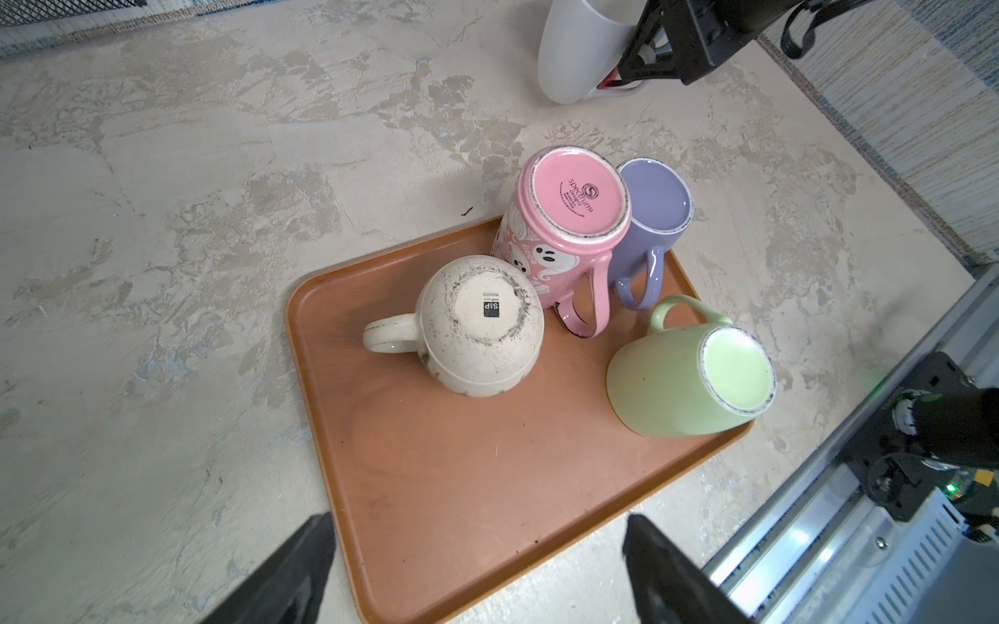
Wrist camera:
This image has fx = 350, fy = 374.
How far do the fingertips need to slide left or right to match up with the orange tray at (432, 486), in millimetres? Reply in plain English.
To be in line with the orange tray at (432, 486), the fingertips should slide 35 mm left.
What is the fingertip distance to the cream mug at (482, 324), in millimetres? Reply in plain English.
From the end effector fingertips to the cream mug at (482, 324) it is 143 mm.
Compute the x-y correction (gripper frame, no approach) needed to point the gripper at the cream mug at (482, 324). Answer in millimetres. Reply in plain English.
To center the cream mug at (482, 324) on the tool axis, the gripper moves 4 mm right and 29 mm down.
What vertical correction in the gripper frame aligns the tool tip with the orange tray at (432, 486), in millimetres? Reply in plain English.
The up/down move of the end effector in its own frame that lines it up with the orange tray at (432, 486) is 160 mm down.
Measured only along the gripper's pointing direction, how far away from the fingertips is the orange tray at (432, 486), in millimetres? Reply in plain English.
Only counting the approach direction, the orange tray at (432, 486) is forward of the fingertip plane by 126 mm.
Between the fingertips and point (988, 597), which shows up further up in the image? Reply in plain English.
In the image, the fingertips appear further up.
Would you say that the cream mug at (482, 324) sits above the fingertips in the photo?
Yes.
